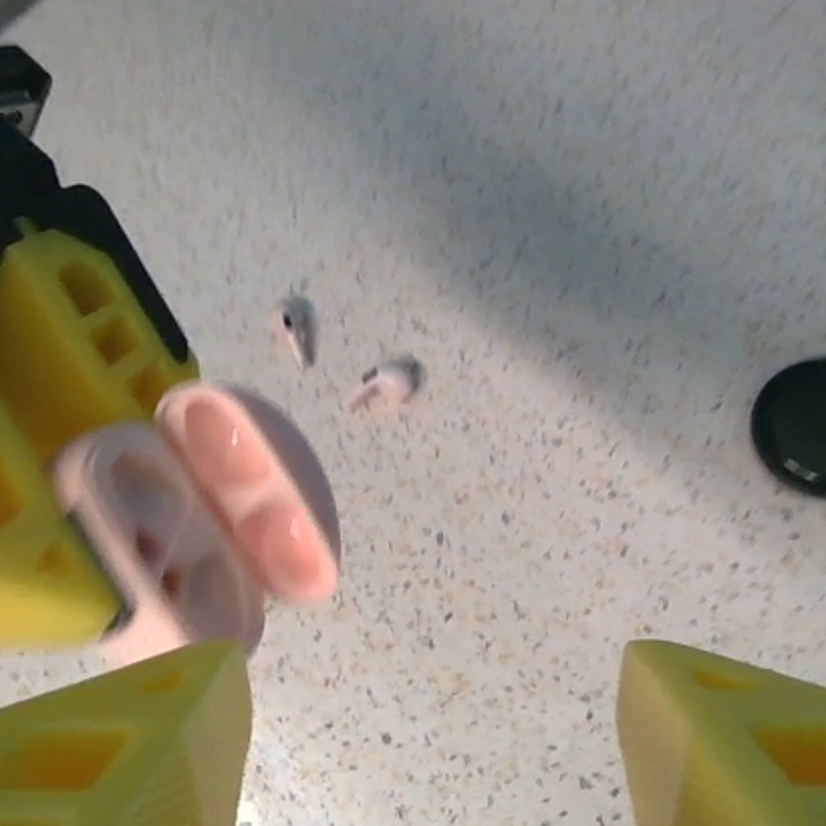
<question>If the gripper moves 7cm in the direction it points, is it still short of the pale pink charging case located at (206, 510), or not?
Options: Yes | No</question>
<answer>No</answer>
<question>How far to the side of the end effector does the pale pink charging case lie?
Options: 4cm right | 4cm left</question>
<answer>4cm left</answer>
